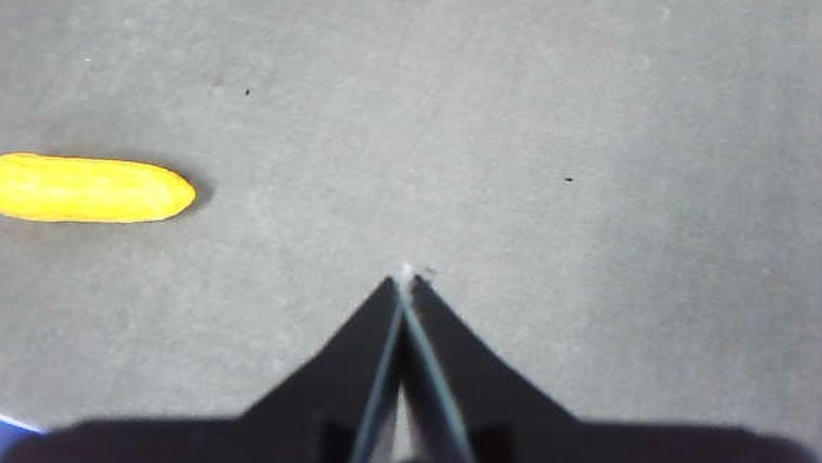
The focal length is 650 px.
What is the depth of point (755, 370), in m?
0.42
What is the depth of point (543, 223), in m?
0.46
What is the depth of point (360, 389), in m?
0.09
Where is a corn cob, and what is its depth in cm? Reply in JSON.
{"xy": [85, 190], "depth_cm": 42.1}
